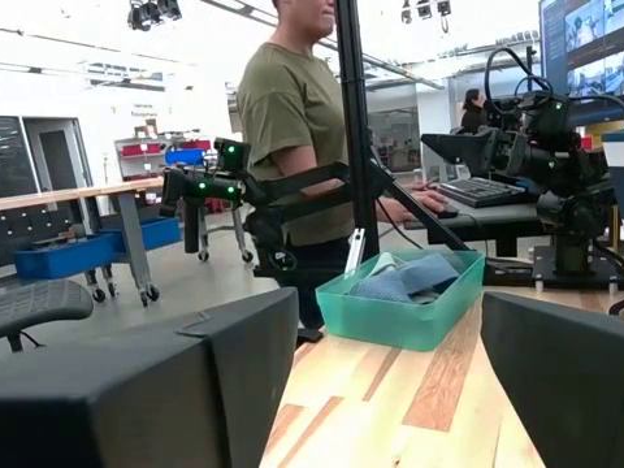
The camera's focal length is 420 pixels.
measured distance point (219, 221) to the person at pixel (291, 130) (meters): 4.81
distance point (339, 440) to point (481, 186) (meters): 1.07
camera-to-person at pixel (291, 130) distance (meters): 0.97
estimated 3D distance, point (124, 276) to point (499, 277) (meters): 4.40
